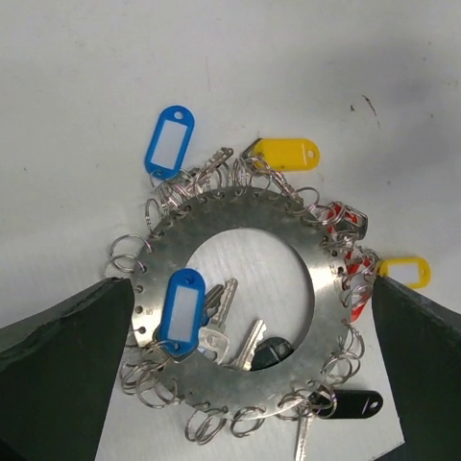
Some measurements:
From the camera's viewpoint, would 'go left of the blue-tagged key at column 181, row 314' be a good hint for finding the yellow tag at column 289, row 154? no
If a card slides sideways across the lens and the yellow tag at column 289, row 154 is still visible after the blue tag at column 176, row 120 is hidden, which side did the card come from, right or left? left
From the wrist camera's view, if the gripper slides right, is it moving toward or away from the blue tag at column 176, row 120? away from
